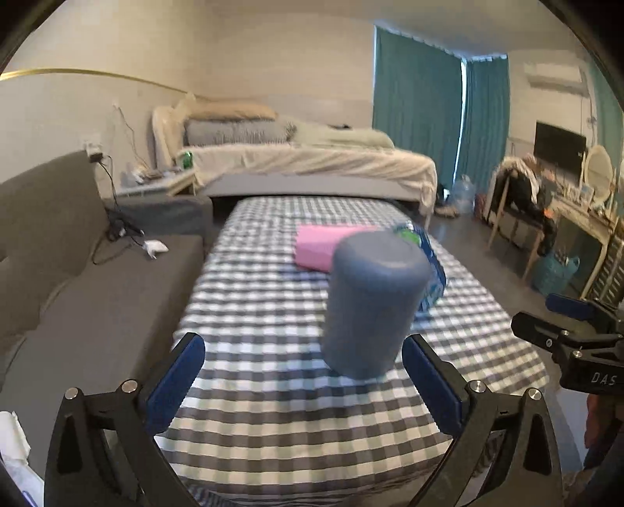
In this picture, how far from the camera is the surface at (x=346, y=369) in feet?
0.6 feet
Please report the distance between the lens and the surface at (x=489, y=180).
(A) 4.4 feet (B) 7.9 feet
B
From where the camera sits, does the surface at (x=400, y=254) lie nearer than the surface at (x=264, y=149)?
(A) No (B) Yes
B
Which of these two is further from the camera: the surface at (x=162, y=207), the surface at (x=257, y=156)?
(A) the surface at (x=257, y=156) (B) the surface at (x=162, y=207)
A
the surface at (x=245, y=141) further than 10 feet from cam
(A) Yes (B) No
B
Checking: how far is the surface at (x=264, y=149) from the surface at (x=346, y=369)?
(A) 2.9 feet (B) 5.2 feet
B
